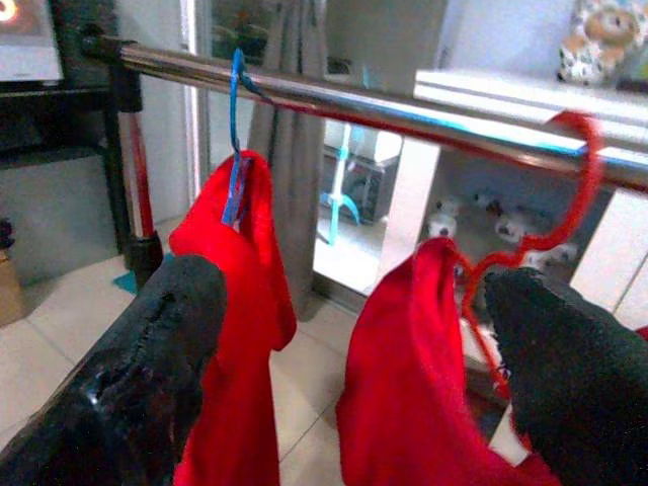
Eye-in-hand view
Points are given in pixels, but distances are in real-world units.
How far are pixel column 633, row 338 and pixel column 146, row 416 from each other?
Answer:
0.080 metres.
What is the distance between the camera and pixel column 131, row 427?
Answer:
0.060 metres.
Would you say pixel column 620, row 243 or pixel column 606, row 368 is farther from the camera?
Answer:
Pixel column 620, row 243.
